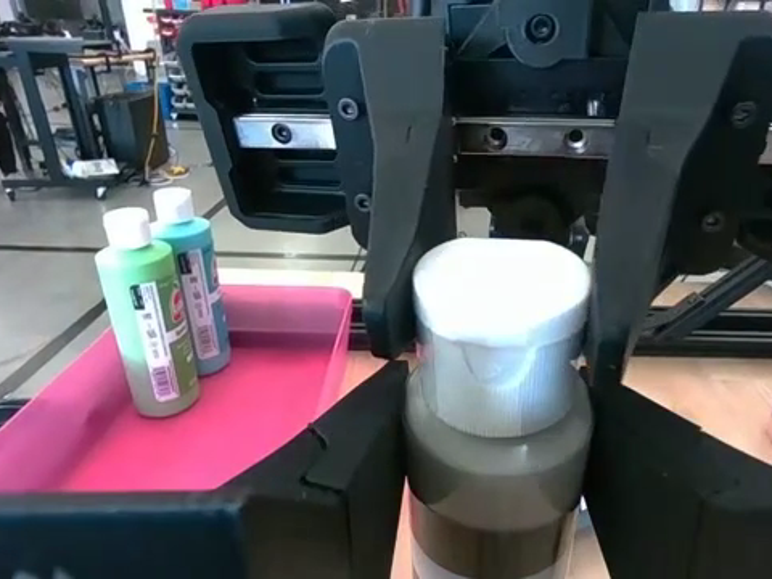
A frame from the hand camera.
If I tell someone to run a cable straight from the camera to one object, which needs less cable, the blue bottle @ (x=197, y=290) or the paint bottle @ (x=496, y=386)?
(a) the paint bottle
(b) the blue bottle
a
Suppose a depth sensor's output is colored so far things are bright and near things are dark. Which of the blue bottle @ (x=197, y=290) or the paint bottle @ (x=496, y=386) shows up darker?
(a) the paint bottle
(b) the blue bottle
a
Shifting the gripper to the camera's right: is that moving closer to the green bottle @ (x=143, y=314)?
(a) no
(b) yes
a
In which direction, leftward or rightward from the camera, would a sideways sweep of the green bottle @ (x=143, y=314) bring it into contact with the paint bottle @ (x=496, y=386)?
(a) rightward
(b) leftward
a
